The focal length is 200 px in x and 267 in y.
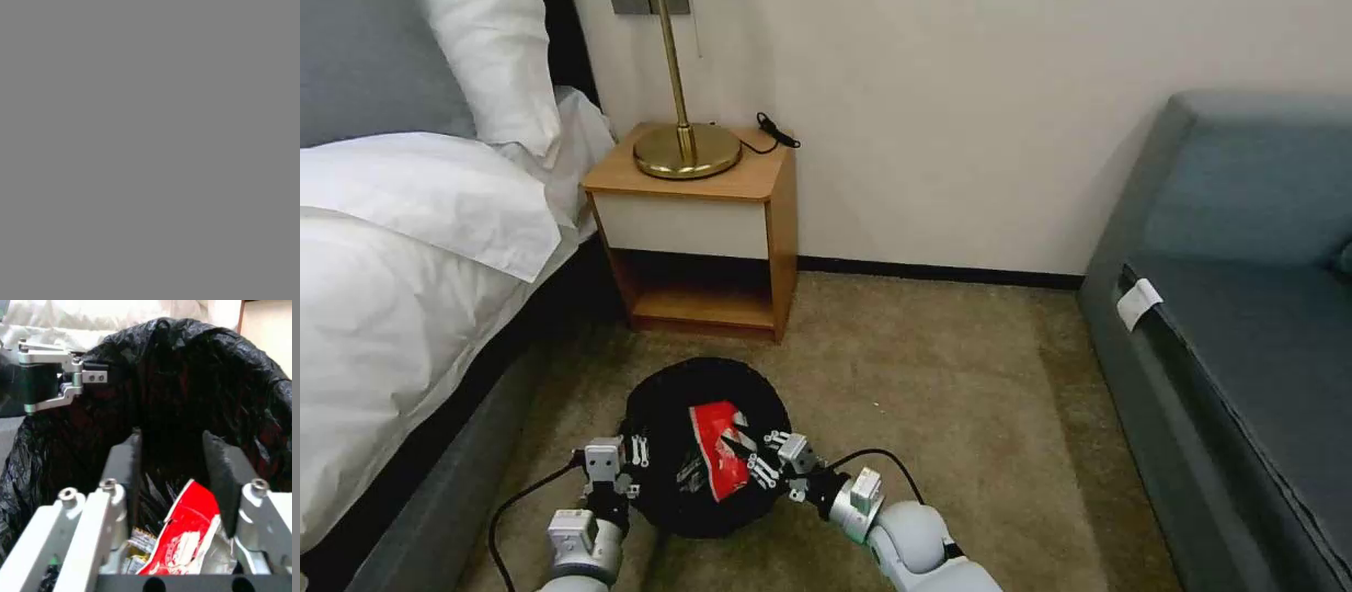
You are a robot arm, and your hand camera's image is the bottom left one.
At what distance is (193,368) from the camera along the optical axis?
230mm

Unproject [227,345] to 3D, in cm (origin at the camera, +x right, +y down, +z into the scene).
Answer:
(8.4, -7.7, 19.7)

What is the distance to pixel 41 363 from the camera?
175 millimetres

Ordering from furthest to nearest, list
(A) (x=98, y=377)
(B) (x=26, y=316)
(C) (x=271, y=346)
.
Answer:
(C) (x=271, y=346) → (B) (x=26, y=316) → (A) (x=98, y=377)

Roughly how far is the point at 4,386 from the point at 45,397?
30 mm

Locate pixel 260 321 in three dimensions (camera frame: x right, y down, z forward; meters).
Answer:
(0.306, -0.251, 0.510)

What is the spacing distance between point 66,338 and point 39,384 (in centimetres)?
32.2

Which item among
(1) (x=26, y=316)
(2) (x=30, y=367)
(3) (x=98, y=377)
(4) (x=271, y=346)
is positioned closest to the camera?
(2) (x=30, y=367)

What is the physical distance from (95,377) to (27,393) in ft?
0.221

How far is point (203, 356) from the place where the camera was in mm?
218

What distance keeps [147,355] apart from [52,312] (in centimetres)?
30.1

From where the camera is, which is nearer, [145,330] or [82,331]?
[145,330]

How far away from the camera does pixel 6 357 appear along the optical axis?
0.557 feet

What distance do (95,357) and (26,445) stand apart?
10.1 centimetres

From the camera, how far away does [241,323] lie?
580 mm

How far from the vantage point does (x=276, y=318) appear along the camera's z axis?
0.468 metres

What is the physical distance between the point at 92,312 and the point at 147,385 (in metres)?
0.283

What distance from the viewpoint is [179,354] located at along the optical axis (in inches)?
8.87

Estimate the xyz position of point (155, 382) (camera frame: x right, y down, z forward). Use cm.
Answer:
(1.2, -6.1, 25.3)

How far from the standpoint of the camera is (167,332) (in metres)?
0.220

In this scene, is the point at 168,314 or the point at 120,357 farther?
the point at 168,314

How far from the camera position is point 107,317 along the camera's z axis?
0.467m

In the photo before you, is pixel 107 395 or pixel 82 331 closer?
pixel 107 395
